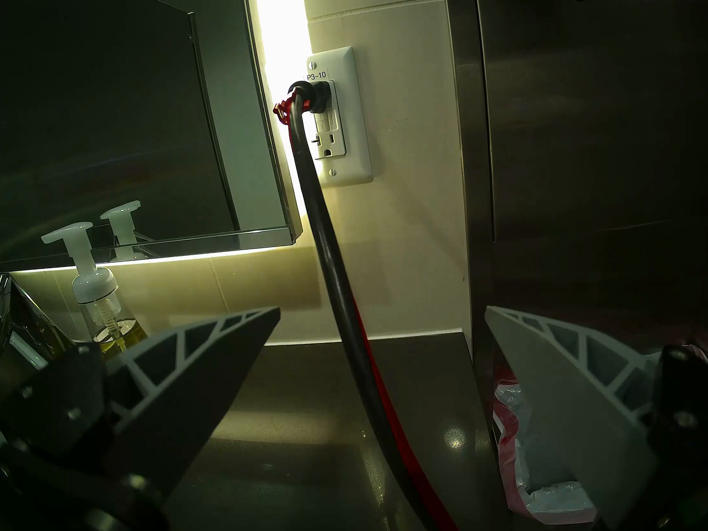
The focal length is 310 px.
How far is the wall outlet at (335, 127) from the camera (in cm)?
28.0
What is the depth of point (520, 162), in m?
0.28
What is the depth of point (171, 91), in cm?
23.4
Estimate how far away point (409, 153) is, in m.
0.29
